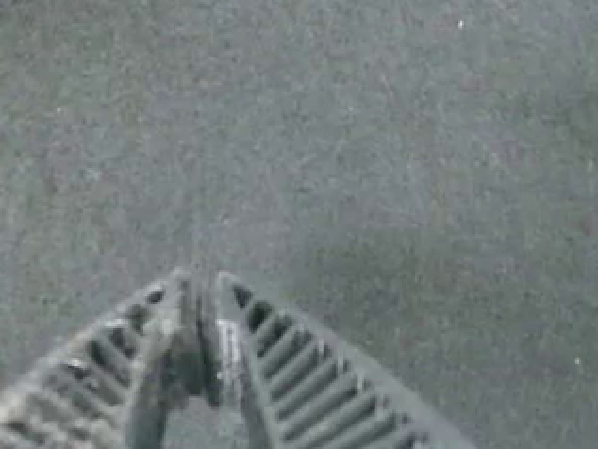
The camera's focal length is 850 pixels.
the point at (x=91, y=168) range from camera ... 18.3 cm
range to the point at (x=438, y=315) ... 18.6 cm
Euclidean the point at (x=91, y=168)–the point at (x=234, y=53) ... 4.2 cm
